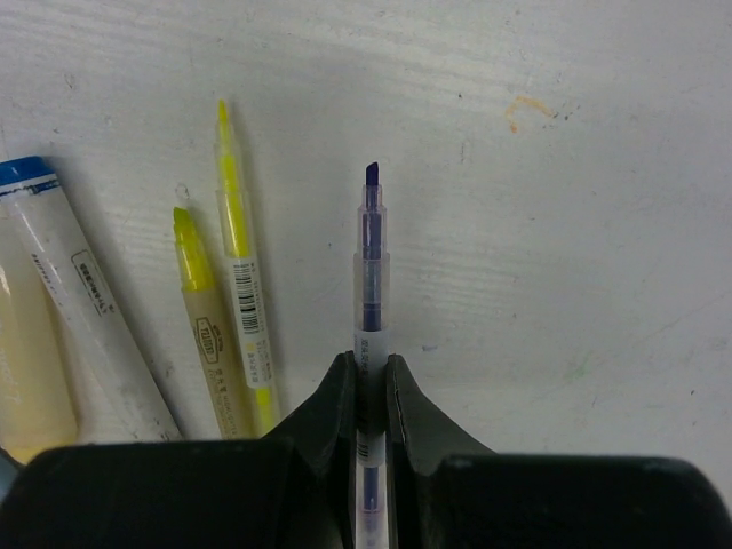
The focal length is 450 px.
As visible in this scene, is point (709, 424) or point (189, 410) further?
point (709, 424)

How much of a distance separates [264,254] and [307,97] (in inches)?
2.00

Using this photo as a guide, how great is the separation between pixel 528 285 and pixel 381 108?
0.080m

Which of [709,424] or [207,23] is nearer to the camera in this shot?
[207,23]

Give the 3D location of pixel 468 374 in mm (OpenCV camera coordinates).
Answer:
(36, 36, 172)

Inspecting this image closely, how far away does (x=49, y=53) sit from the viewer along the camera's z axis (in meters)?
0.123

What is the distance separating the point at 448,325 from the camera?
0.538ft

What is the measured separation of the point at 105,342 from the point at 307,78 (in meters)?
0.104

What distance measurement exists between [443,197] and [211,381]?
3.96 inches

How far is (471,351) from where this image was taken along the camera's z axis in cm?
16.9

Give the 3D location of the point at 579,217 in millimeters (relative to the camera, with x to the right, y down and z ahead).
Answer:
(70, -22, 153)

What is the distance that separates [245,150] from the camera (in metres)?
0.136

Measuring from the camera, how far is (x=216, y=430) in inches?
6.79

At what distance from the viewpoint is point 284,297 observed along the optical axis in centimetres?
15.5

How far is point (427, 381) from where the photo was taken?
172 mm

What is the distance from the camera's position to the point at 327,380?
11.7 cm

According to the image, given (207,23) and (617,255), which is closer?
(207,23)

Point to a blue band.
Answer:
[25,170]
